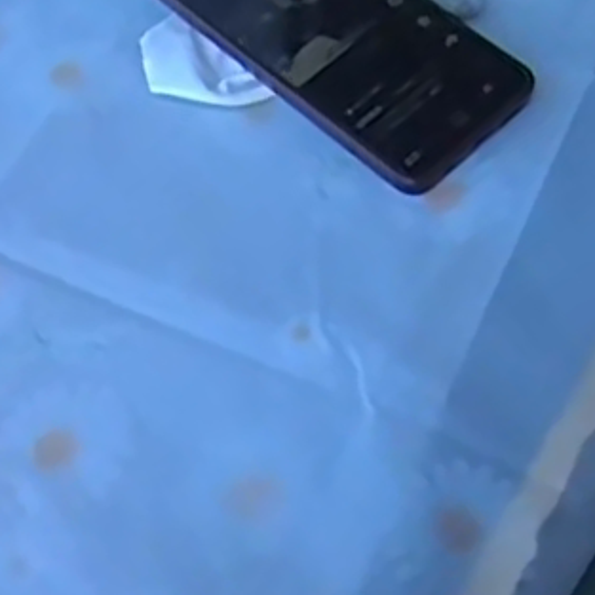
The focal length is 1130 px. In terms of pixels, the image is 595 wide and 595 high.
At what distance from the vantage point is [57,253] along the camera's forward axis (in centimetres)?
42.7

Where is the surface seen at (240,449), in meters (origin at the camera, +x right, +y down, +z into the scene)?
(-0.019, 0.050, 0.376)

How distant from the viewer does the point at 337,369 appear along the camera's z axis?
390 mm

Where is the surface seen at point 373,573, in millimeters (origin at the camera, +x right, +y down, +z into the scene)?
(23, 84, 349)

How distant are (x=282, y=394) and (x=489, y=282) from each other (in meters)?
0.090

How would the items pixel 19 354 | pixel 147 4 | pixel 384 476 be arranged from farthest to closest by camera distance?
pixel 147 4 → pixel 19 354 → pixel 384 476

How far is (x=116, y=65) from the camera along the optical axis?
481mm

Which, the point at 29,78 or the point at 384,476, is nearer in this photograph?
the point at 384,476

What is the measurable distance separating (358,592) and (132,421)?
97 millimetres

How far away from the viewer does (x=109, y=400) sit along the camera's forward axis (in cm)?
39.1

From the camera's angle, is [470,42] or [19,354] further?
[470,42]

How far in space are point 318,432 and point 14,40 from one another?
243 mm

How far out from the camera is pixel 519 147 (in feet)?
1.469

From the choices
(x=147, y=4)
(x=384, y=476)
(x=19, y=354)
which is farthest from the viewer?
(x=147, y=4)

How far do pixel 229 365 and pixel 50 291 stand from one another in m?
0.077

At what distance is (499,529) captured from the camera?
36.1 centimetres

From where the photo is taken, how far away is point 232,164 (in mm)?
452

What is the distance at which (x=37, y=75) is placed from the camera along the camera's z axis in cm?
48.3

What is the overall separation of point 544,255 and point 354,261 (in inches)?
2.78

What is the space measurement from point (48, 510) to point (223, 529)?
5.9cm

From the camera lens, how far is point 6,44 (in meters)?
0.499

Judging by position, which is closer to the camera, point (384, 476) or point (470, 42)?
point (384, 476)

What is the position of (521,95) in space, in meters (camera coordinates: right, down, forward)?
(0.090, -0.081, 0.455)
